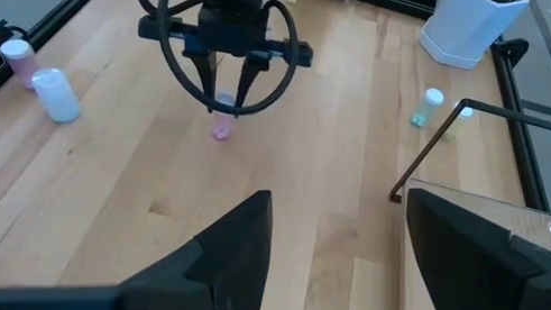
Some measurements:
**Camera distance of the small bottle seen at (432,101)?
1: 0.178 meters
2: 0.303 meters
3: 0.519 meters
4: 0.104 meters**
3

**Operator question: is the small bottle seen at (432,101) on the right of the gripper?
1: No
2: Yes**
2

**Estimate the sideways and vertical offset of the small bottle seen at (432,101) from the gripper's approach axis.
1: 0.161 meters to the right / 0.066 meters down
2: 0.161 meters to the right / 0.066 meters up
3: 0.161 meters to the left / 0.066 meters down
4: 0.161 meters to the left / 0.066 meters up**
1

